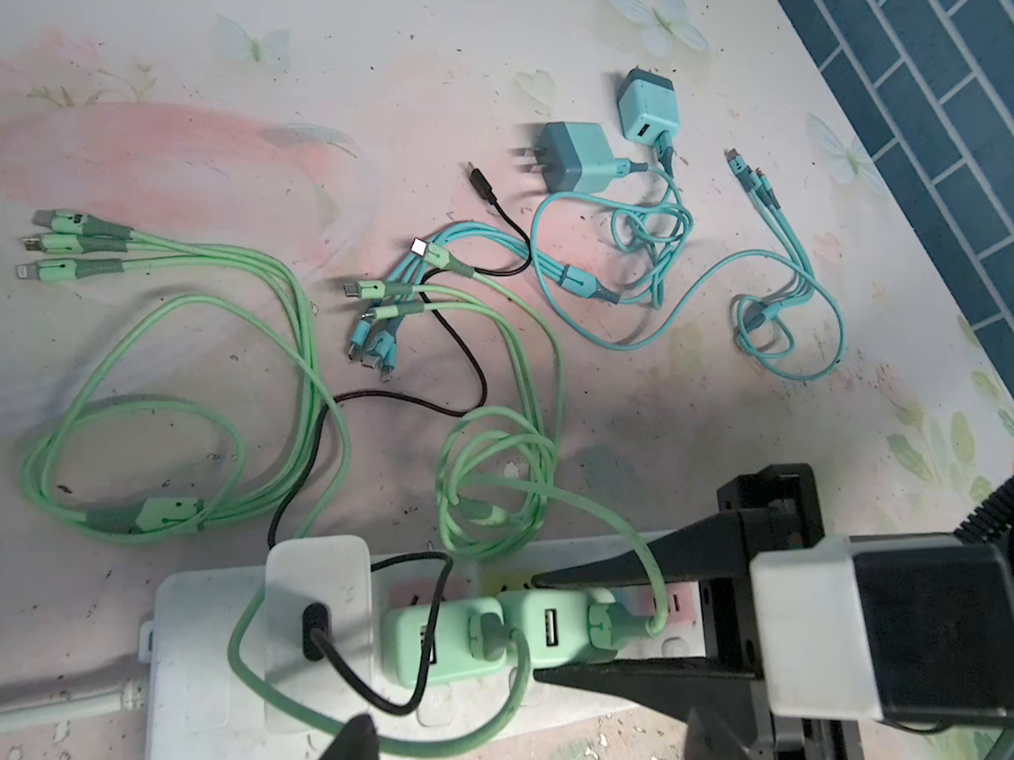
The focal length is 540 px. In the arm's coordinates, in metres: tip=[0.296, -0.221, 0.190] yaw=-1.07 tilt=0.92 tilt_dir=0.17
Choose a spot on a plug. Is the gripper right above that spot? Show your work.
Plug: at (549, 629)
Spot straight below the gripper: (412, 703)
Gap right in the image ~ 0.048 m
Gap up in the image ~ 0.021 m
Image right, in the arm's axes = (cos(yaw), sin(yaw)) = (cos(-1.07), sin(-1.07)) = (0.480, -0.877)
Image up, in the arm's axes = (-sin(yaw), cos(yaw)) = (0.877, 0.480)
Move = gap right * image right + gap up * image up = 0.048 * (0.480, -0.877) + 0.021 * (0.877, 0.480) = (0.041, -0.032) m
New position = tip + move = (0.296, -0.221) + (0.041, -0.032) = (0.337, -0.253) m
Length of the move = sqrt(0.041**2 + (-0.032)**2) = 0.052 m
Lined up (within 0.02 m)? 0.052 >= 0.02, so no
